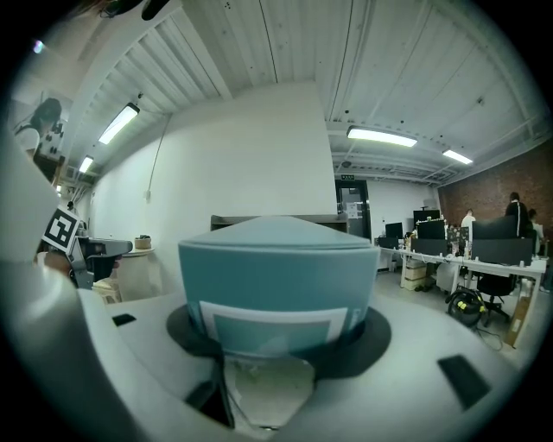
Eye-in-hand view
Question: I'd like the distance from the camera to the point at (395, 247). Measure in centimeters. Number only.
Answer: 222

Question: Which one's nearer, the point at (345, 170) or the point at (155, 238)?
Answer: point at (155, 238)

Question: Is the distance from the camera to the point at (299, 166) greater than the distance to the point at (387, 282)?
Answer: no

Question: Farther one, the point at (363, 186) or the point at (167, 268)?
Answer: point at (363, 186)

